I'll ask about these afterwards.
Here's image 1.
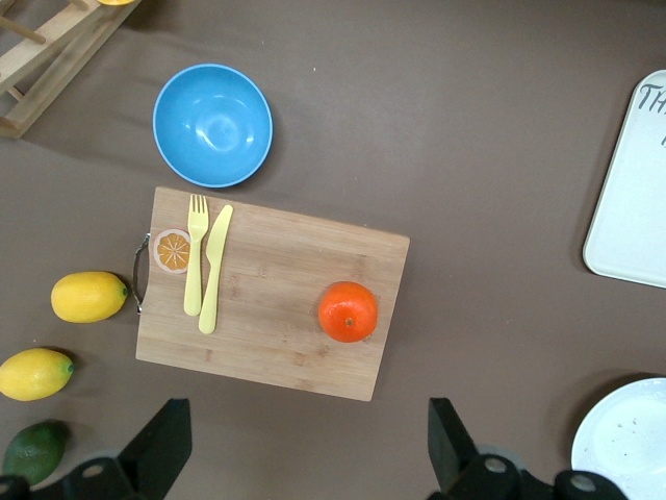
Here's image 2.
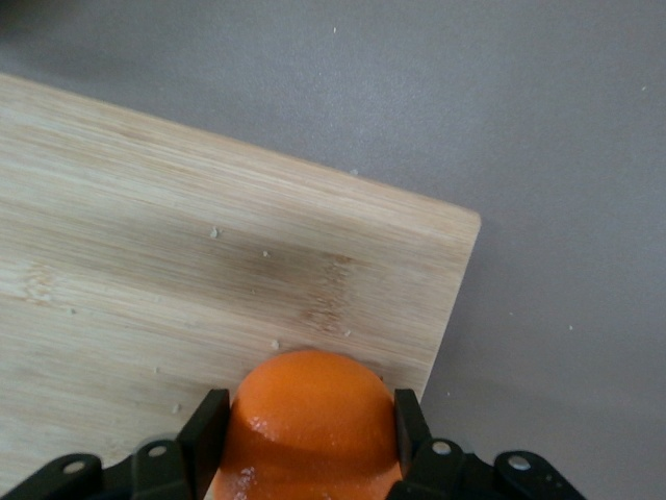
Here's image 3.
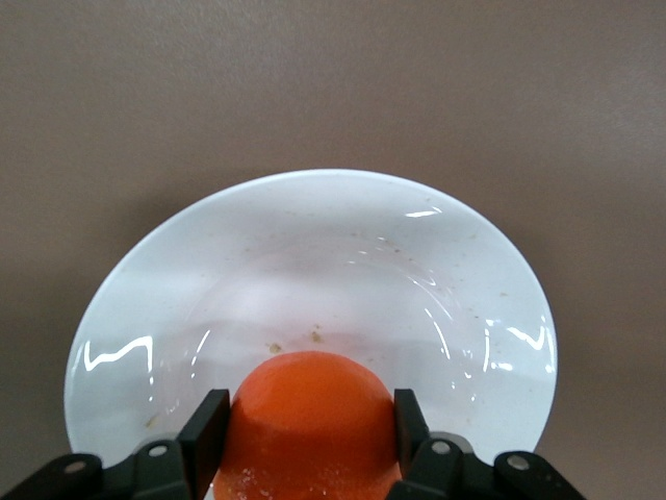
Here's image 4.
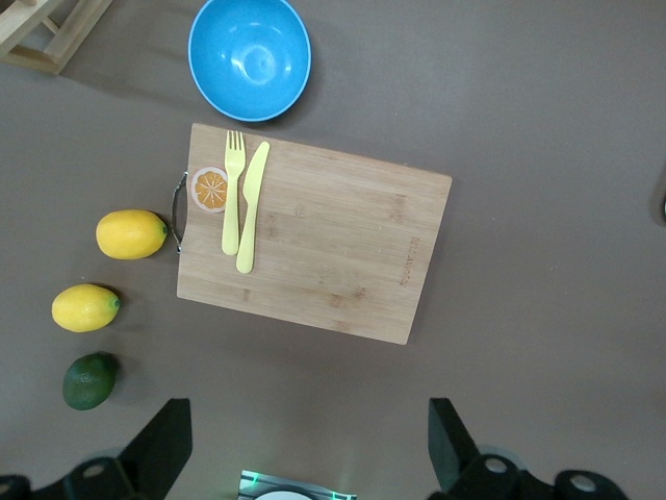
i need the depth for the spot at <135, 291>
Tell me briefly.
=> The spot at <135, 291> sits 57.2 cm from the camera.
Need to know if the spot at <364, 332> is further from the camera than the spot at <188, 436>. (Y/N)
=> Y.
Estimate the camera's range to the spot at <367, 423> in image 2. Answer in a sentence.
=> Relative to the camera, the spot at <367, 423> in image 2 sits at a depth of 13.8 cm.
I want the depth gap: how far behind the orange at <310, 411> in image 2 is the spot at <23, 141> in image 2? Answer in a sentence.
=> The front-to-back separation from the orange at <310, 411> in image 2 back to the spot at <23, 141> in image 2 is 2.6 cm.
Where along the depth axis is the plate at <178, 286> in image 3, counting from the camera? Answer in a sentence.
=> The plate at <178, 286> in image 3 has a depth from the camera of 18.0 cm.
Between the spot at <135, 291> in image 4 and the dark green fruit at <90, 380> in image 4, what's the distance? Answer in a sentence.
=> The distance separating the spot at <135, 291> in image 4 and the dark green fruit at <90, 380> in image 4 is roughly 13.7 cm.
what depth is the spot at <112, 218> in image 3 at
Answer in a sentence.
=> Judging by eye, the spot at <112, 218> in image 3 is 18.1 cm from the camera.
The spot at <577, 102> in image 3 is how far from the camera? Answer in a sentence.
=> Seen from the camera, the spot at <577, 102> in image 3 lies at a depth of 19.4 cm.
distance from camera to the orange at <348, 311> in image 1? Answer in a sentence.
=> Judging by eye, the orange at <348, 311> in image 1 is 48.2 cm from the camera.
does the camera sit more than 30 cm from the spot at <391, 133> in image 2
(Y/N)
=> N.
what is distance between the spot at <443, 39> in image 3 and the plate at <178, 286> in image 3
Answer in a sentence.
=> The distance from the spot at <443, 39> in image 3 to the plate at <178, 286> in image 3 is 16.1 cm.
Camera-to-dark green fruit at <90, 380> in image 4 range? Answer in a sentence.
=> The estimated depth of the dark green fruit at <90, 380> in image 4 from the camera is 55.6 cm.
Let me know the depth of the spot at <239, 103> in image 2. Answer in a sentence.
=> The distance between the camera and the spot at <239, 103> in image 2 comes out to 17.5 cm.
